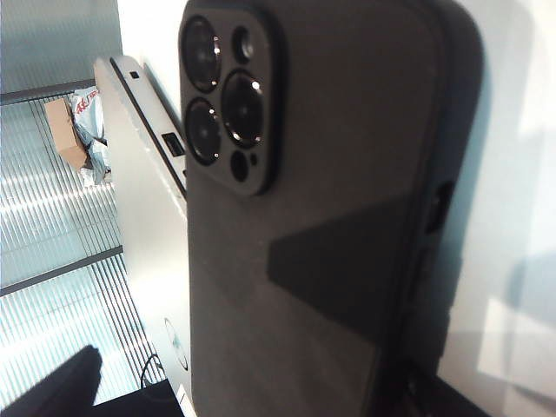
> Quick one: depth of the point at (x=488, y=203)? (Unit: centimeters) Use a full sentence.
In camera coordinates, the point at (x=488, y=203) has a depth of 6.8 cm.
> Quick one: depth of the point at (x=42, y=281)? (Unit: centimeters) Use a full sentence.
In camera coordinates, the point at (x=42, y=281) has a depth of 204.5 cm.
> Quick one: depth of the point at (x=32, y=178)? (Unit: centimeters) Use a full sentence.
In camera coordinates, the point at (x=32, y=178) has a depth of 208.2 cm.
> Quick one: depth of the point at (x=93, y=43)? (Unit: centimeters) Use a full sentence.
In camera coordinates, the point at (x=93, y=43) has a depth of 223.3 cm.
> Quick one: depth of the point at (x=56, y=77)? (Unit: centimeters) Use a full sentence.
In camera coordinates, the point at (x=56, y=77) has a depth of 212.6 cm.
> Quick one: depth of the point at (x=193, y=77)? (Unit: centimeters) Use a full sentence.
In camera coordinates, the point at (x=193, y=77) has a depth of 10.6 cm.
